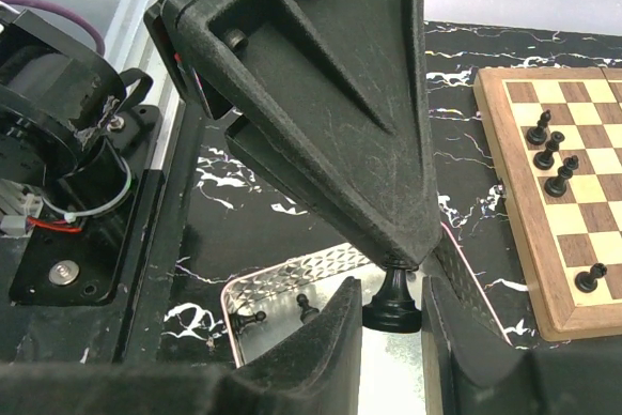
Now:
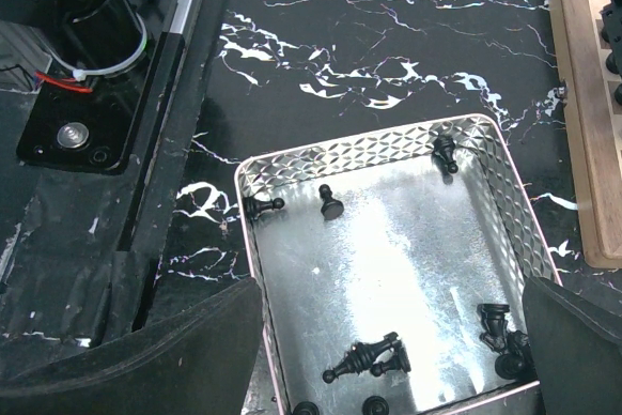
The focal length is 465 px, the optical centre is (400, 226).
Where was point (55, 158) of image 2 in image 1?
[46, 296]
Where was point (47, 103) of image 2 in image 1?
[38, 245]
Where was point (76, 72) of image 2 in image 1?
[67, 215]
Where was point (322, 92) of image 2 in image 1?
[291, 210]
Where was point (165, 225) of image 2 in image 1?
[153, 347]
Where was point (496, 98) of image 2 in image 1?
[445, 200]
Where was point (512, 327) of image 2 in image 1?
hidden
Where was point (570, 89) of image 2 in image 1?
[507, 186]
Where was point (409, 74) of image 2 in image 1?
hidden
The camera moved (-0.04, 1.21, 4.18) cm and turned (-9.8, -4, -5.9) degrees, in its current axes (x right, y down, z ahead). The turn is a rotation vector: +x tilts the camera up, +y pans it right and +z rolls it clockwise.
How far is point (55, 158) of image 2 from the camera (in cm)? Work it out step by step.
Match in image 1: (46, 296)
Lens distortion: small
Without the rotation = (46, 296) rotated by (9.8, 4, 5.9) degrees = (95, 181)
Parallax in x = 95 - 55 = 40 px
Pixels from centre = 95 - 400 = -305 px
Depth = (focal length * move right - pixels from centre * move ahead) / parallax = (465 * (-0.04) - (-305) * 4.18) / 40 = (-18.6 - (-1274.9)) / 40 = 1256.3 / 40 = 31.4 cm
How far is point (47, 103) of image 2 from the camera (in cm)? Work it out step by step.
Match in image 1: (38, 245)
Lens distortion: small
Without the rotation = (38, 245) rotated by (9.8, 4, 5.9) degrees = (87, 132)
Parallax in x = 87 - 47 = 40 px
Pixels from centre = 87 - 400 = -313 px
Depth = (focal length * move right - pixels from centre * move ahead) / parallax = (465 * (-0.04) - (-313) * 4.18) / 40 = (-18.6 - (-1308.34)) / 40 = 1289.74 / 40 = 32.2 cm
